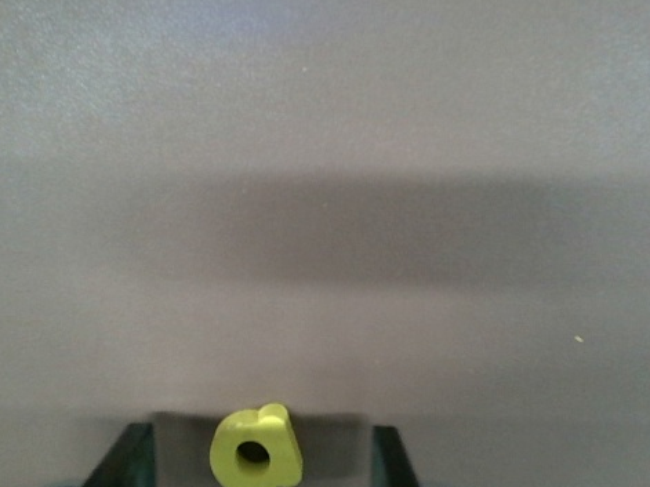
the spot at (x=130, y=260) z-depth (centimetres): 14.9
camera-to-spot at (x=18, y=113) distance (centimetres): 14.0
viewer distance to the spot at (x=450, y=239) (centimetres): 15.2
